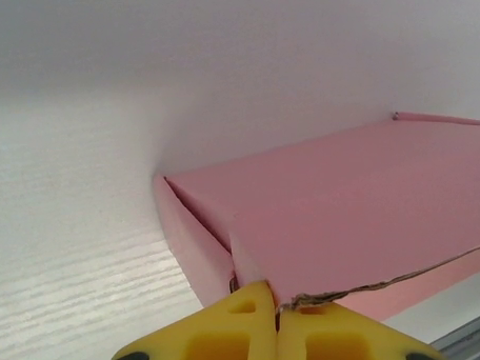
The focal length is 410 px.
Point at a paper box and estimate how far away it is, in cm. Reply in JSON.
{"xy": [402, 205], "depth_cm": 11.4}
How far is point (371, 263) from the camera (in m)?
0.092
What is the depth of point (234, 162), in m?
0.211
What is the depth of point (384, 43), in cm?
25.2
